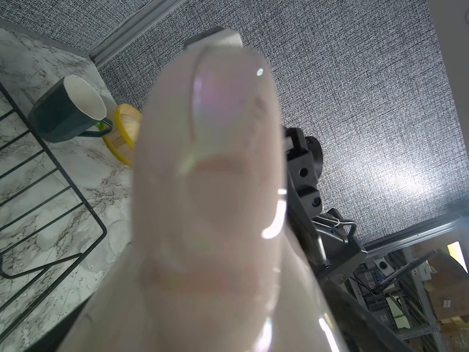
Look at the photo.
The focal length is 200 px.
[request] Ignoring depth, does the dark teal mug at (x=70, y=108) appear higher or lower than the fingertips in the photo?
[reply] Higher
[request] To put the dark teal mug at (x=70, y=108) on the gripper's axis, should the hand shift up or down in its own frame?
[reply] Up
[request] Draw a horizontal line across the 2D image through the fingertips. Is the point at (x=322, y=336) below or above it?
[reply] Below
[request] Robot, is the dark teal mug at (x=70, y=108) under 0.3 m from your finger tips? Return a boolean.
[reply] False
